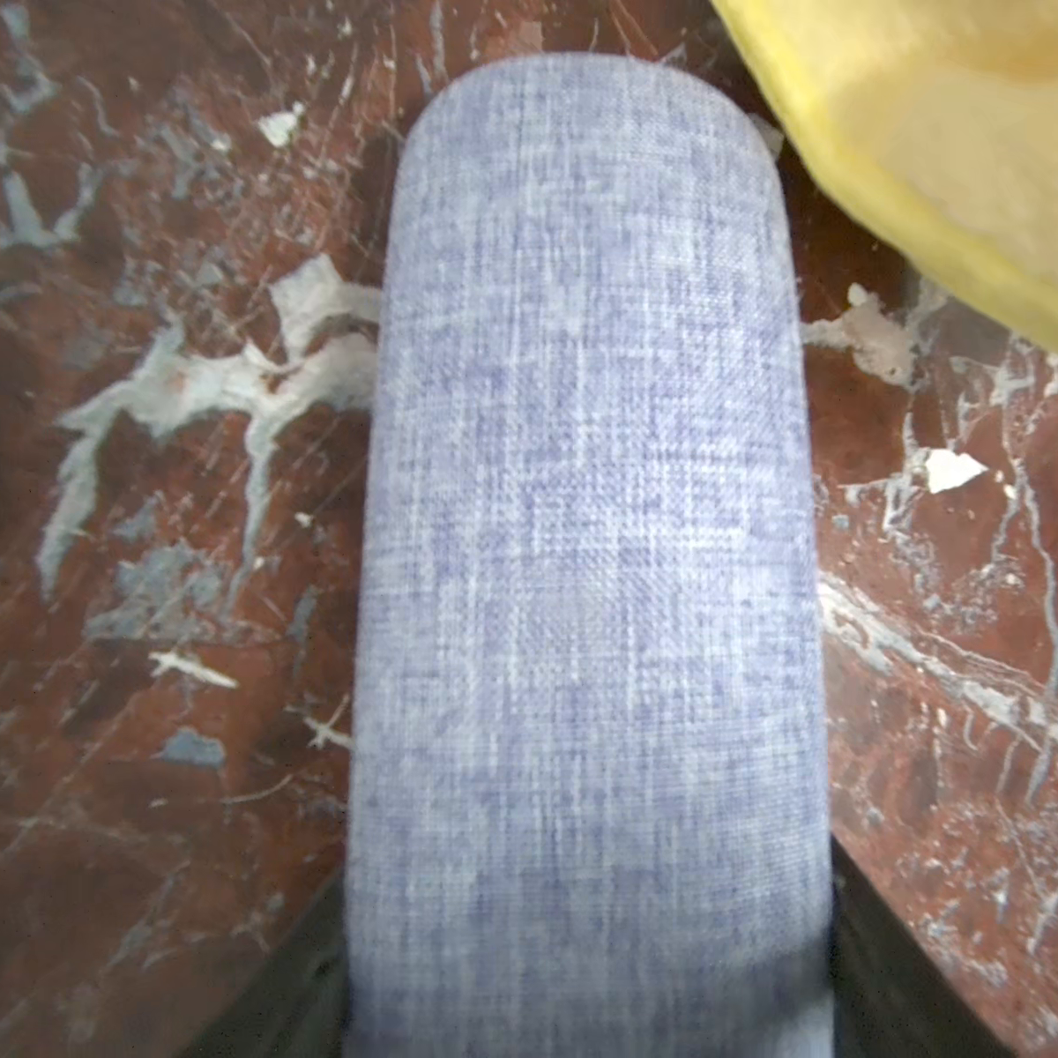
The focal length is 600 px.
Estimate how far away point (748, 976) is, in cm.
6.7
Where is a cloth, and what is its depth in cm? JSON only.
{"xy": [587, 872], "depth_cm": 6.6}
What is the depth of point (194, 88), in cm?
9.9
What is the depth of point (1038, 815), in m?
0.139
